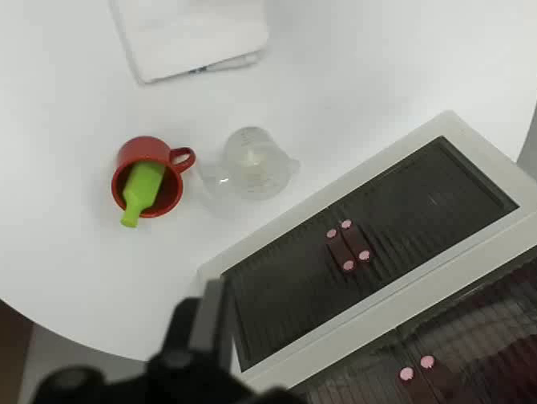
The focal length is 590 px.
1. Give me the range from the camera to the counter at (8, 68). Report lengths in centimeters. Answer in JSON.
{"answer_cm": 73.1}
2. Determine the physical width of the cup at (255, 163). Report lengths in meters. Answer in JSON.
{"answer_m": 0.123}
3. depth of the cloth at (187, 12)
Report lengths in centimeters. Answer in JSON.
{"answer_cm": 73.1}
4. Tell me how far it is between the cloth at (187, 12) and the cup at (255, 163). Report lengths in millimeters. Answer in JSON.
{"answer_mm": 218}
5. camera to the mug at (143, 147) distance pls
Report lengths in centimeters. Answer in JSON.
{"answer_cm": 79.8}
